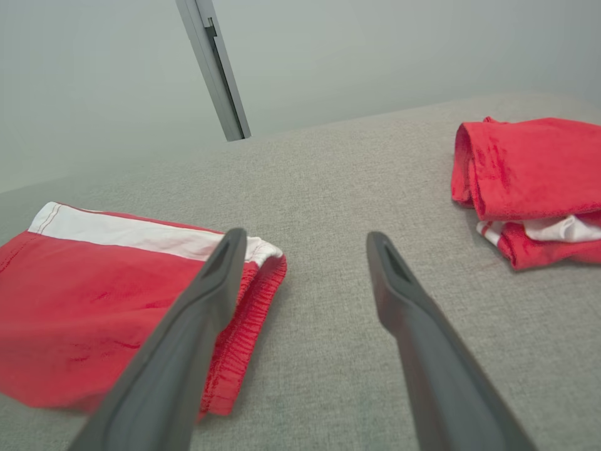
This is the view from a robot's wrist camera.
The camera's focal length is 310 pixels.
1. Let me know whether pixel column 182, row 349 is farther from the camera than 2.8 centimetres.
Yes.
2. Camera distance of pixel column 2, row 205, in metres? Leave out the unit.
0.446
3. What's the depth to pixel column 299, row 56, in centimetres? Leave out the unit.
63.8
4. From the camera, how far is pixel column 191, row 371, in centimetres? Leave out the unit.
6.5
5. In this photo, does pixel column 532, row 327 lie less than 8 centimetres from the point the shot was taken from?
No.
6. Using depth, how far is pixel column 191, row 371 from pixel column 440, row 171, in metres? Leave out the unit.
0.285
